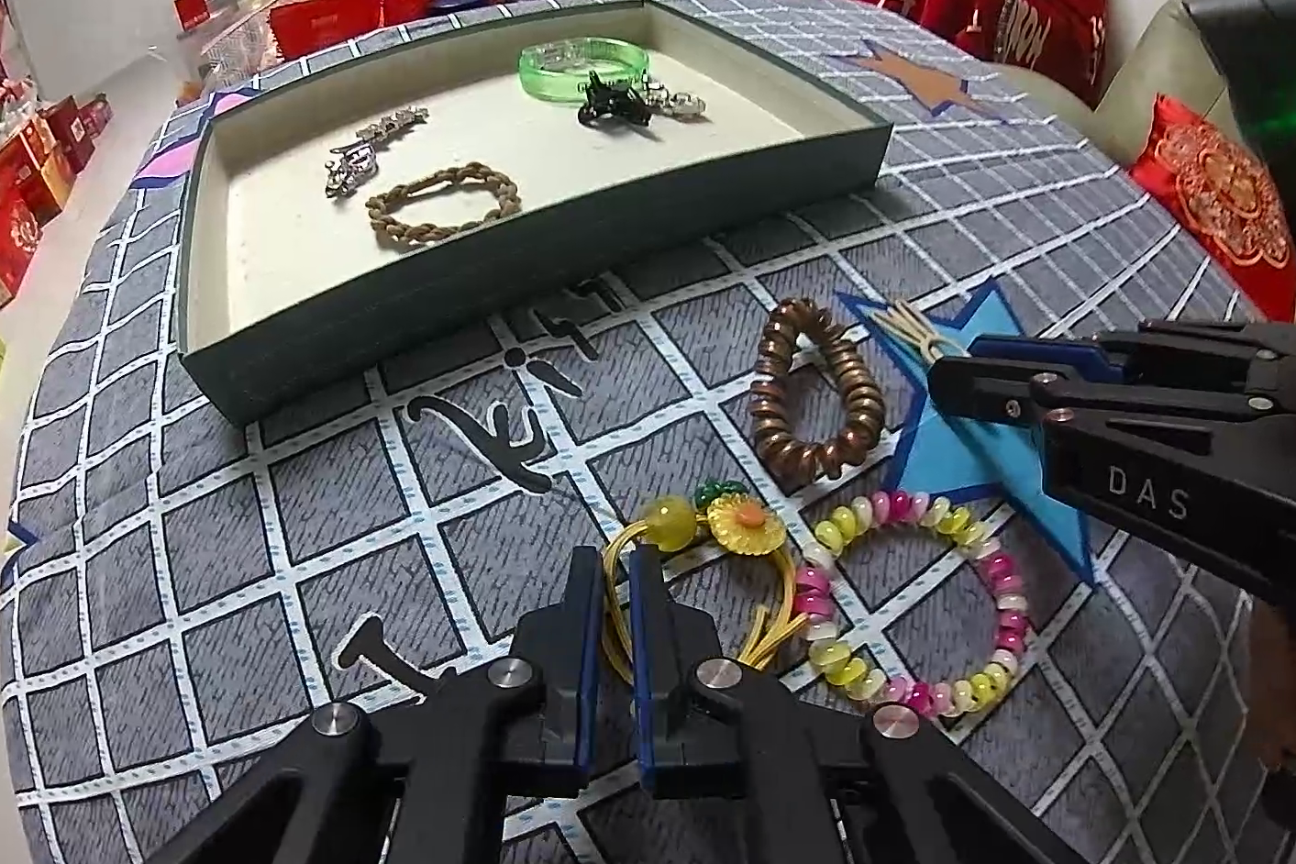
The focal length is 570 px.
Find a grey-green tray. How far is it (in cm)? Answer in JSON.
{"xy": [507, 257], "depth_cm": 16.5}
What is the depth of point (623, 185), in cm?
16.7
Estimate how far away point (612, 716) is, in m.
0.116
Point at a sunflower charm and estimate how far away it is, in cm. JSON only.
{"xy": [745, 528], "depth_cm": 13.2}
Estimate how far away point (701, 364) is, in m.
0.172
